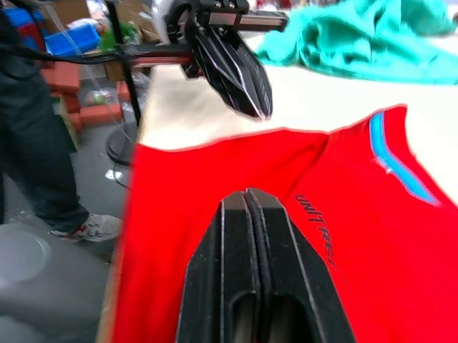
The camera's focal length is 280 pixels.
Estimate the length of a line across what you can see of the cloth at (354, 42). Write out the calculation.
Physical size ≈ 24.0 cm
Opposite edges: (263, 42), (426, 42)
Apparent size = 426 - 263 = 163 px
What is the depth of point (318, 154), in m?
0.214
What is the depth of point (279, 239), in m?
0.066
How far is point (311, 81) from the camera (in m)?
0.351
